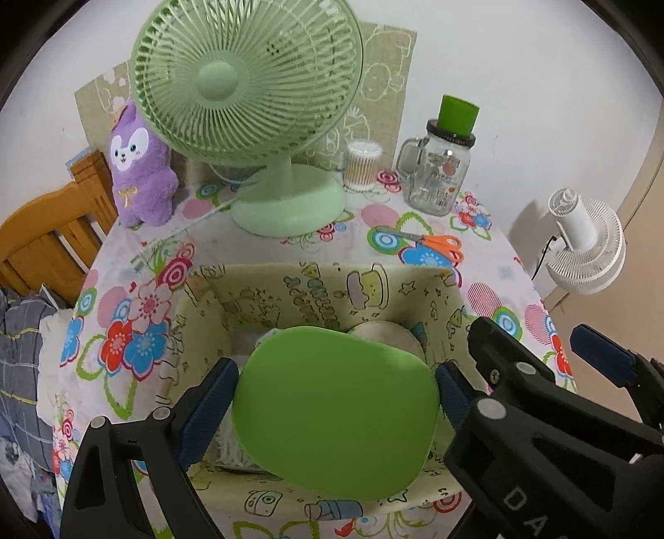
sensor-to-spot at (294, 93) distance - 14.9 centimeters
farther of the spot at (251, 93) and the spot at (348, 328) - the spot at (348, 328)
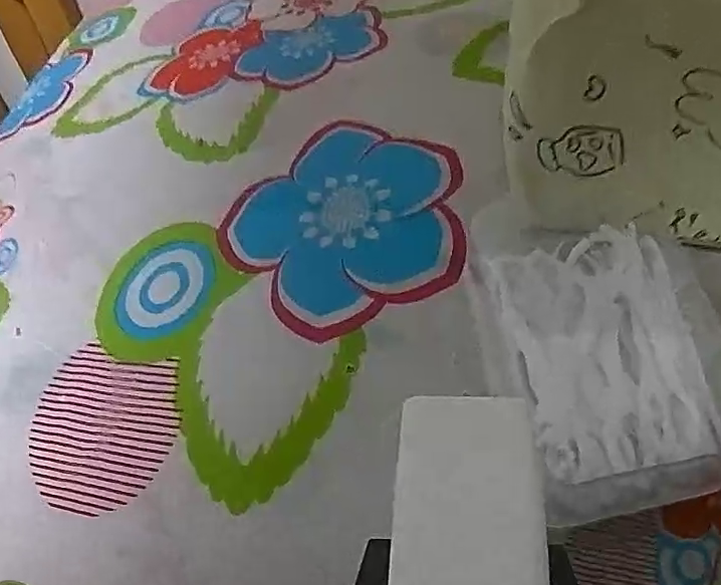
sensor-to-spot at (714, 3) distance - 10.9 centimeters
farther of the spot at (646, 153) and the spot at (539, 494) - the spot at (646, 153)
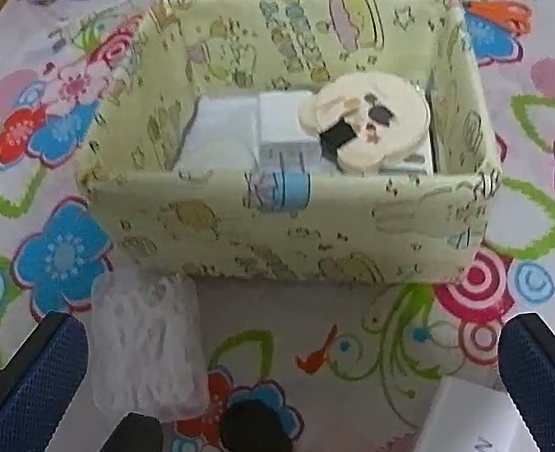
sensor-to-spot at (427, 222) distance - 22.1 centimeters
farther of the spot at (353, 388) and the spot at (10, 449) - the spot at (353, 388)
